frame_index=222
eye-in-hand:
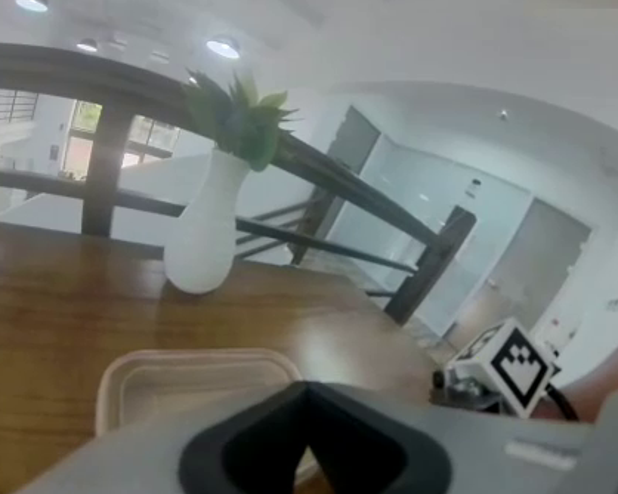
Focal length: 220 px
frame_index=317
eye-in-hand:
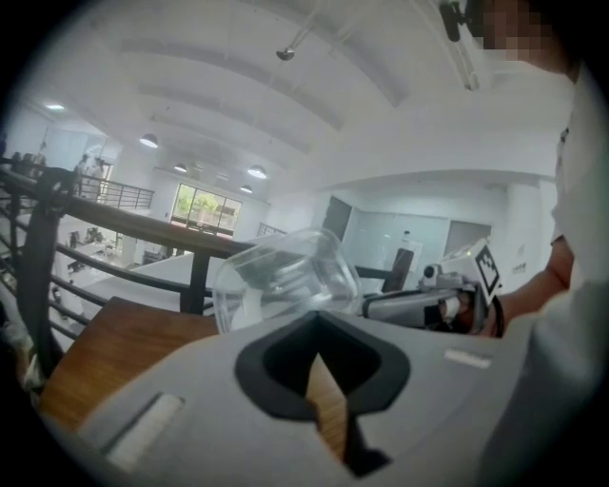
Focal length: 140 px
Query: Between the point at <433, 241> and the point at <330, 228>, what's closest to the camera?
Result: the point at <433, 241>
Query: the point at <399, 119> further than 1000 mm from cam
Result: yes
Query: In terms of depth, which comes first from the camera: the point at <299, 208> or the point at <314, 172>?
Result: the point at <314, 172>
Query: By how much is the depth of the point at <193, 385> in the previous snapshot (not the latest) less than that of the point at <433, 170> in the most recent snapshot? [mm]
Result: 991 mm
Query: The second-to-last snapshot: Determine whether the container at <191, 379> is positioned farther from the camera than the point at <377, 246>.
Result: no
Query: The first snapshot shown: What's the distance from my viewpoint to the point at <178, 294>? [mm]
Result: 281 mm
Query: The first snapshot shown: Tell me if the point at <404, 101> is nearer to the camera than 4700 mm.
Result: yes
